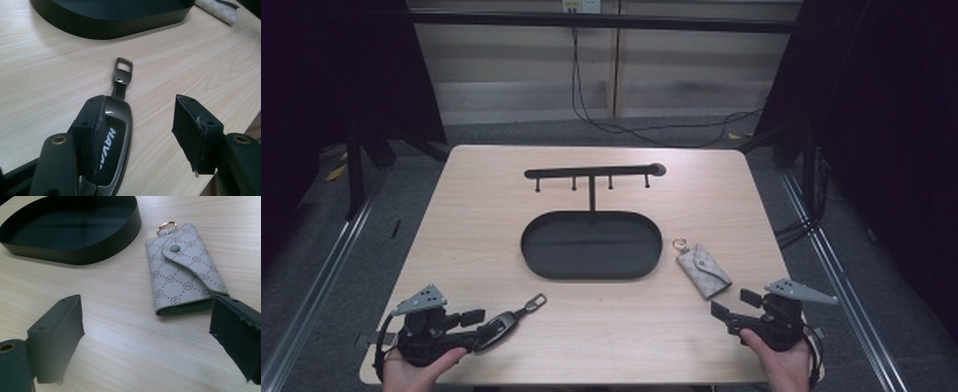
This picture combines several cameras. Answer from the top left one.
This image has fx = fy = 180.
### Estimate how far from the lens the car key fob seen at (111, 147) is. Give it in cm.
14.3 centimetres.

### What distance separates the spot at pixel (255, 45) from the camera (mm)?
397 millimetres.

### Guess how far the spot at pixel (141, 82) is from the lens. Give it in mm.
209 millimetres.

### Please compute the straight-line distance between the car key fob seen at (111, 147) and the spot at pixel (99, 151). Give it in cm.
6.2 centimetres.

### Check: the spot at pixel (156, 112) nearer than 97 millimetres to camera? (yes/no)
No.

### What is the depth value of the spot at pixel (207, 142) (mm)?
73 millimetres.

